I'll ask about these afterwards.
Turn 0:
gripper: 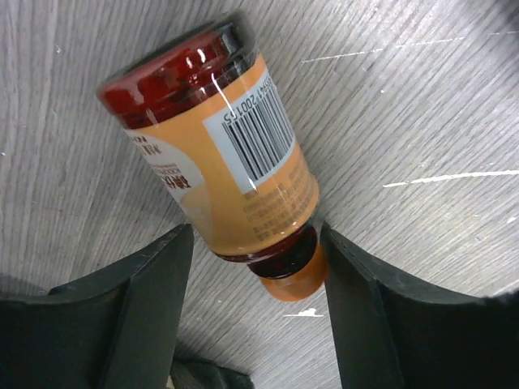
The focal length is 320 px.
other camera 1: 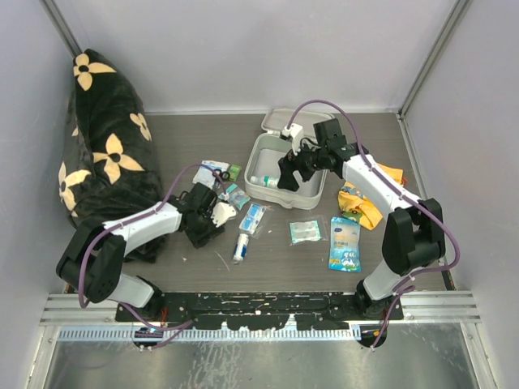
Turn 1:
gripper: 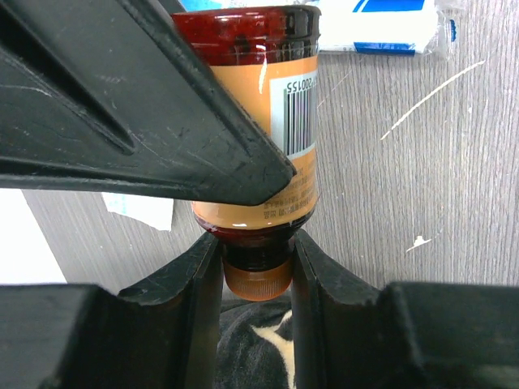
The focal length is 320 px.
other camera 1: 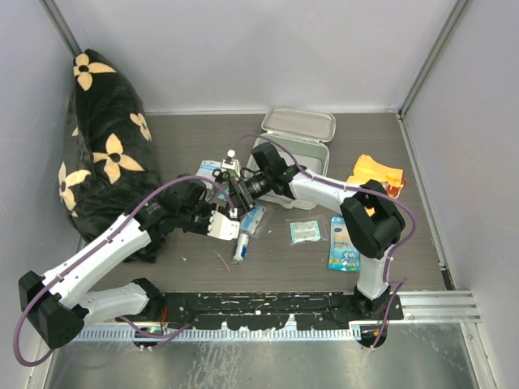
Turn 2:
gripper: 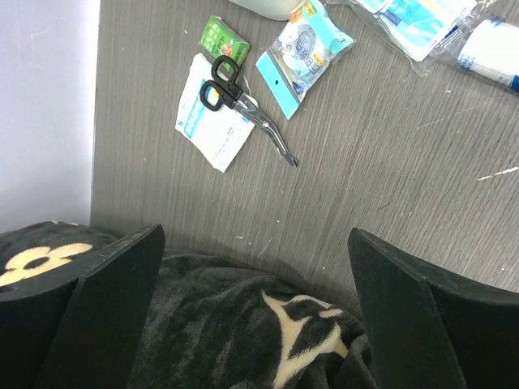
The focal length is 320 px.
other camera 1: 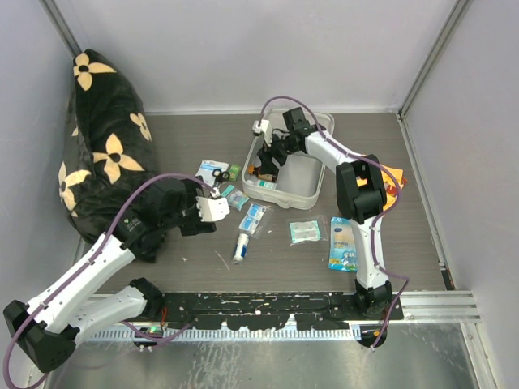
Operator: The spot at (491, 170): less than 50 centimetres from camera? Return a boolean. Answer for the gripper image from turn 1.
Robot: True
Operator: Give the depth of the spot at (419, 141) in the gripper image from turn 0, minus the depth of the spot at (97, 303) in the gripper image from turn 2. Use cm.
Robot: 3.1 centimetres.
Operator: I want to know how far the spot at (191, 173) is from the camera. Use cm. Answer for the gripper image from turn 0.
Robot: 8.6 centimetres.
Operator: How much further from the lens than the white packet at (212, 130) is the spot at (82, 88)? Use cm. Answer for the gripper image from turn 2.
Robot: 18.0 centimetres.
